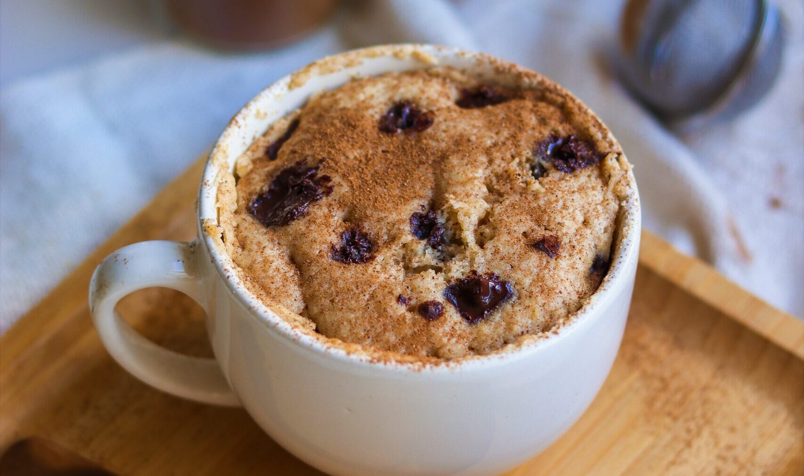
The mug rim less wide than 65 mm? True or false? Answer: false
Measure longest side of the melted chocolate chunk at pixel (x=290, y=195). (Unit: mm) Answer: It's 19 mm long.
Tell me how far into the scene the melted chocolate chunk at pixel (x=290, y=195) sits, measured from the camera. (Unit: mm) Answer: It's about 254 mm away.
